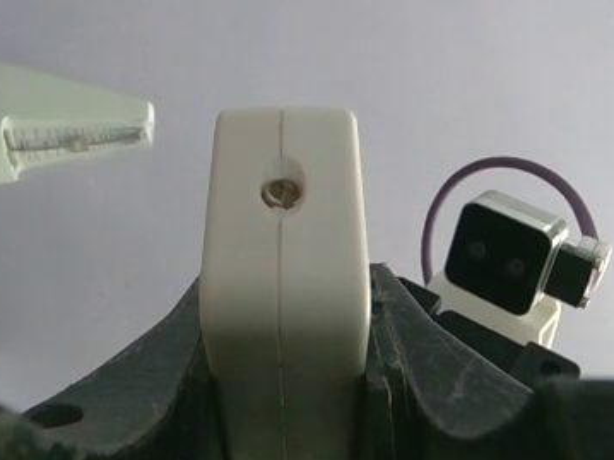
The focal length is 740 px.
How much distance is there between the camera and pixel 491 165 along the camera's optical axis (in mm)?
916

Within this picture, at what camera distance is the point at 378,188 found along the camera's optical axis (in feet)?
2.95

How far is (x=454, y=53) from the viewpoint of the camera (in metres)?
0.90

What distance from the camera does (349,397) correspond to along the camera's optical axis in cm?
9.9

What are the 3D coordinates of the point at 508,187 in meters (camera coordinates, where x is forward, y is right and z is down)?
(0.920, 0.253, -0.054)

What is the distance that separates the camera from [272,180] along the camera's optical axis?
0.10 m

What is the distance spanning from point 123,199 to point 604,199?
60.1cm

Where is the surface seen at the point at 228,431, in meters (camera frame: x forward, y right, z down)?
(0.104, -0.011, 0.028)

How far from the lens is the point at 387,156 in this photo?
0.90 m

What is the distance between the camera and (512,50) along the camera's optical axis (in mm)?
913

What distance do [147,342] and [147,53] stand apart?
796mm

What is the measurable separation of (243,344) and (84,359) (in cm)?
81.6

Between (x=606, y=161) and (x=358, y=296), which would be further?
(x=606, y=161)

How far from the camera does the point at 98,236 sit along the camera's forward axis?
2.787ft

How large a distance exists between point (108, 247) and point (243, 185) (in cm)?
78.6

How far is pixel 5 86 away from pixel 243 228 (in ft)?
2.24

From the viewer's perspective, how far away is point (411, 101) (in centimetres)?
89.7

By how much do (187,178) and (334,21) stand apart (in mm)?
258

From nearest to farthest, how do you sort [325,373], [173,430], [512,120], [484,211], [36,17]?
[173,430] < [325,373] < [484,211] < [36,17] < [512,120]

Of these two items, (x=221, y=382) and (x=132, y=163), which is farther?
(x=132, y=163)

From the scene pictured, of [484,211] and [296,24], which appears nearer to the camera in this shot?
[484,211]

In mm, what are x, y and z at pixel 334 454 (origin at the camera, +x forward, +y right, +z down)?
(108, 4, 32)

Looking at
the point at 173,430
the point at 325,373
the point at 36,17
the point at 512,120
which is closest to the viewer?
the point at 173,430
